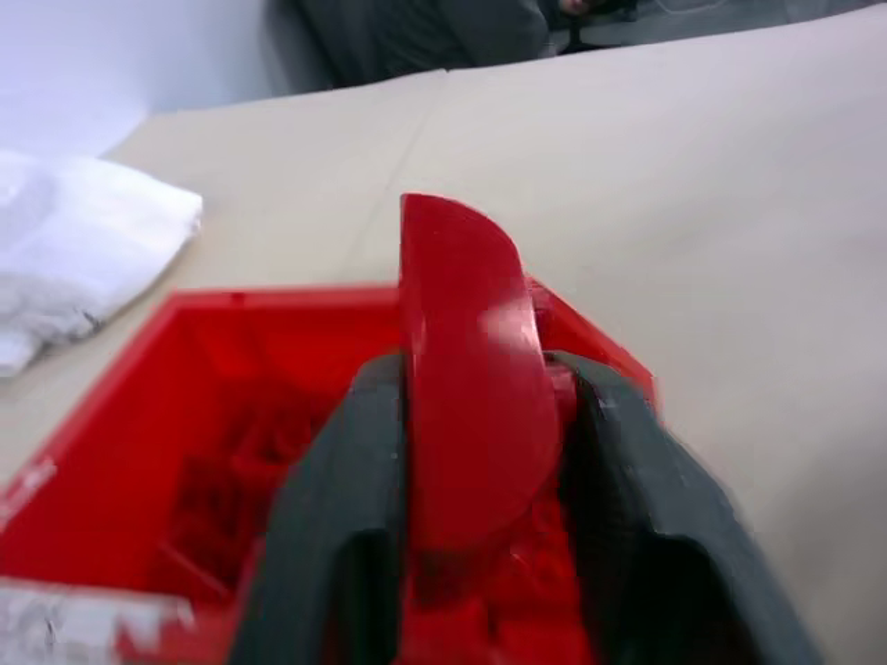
[INFO] the red half-round block @ (463, 388) grasp width: 1.9 cm
[INFO] further back: the red half-round block @ (463, 388) or the red blocks @ (209, 514): the red blocks
[INFO] true distance the red half-round block @ (463, 388) to the red blocks @ (209, 514): 17.4 cm
